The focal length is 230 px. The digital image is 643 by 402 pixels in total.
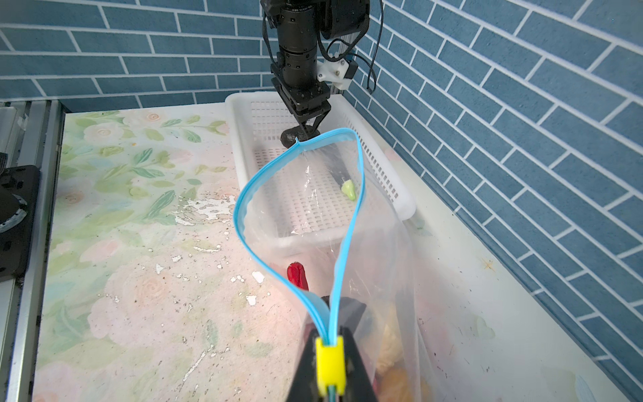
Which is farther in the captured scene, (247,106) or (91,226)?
(247,106)

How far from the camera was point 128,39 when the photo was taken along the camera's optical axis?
1.557 feet

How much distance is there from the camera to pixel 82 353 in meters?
0.257

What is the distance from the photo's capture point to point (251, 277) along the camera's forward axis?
1.139 feet

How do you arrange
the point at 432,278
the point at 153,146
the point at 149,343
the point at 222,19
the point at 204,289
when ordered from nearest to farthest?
the point at 149,343
the point at 204,289
the point at 432,278
the point at 153,146
the point at 222,19

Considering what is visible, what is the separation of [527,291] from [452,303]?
0.211 m

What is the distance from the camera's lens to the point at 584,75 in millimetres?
336

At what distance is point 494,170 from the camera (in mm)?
467

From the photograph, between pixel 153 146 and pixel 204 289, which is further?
pixel 153 146

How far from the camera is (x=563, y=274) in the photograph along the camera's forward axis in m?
0.417

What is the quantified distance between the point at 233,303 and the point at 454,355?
337 mm

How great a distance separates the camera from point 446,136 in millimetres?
532

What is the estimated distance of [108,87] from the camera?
0.511 m

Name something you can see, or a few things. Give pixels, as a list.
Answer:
- zip-top bag (382,260)
- zipper (239,215)
- red chili (297,275)

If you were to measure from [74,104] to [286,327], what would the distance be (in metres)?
0.652

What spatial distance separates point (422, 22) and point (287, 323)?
642 millimetres

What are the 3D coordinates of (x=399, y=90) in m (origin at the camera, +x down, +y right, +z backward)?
(-0.303, 0.195, -0.611)

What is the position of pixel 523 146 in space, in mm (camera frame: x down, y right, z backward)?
(-111, 360, -416)
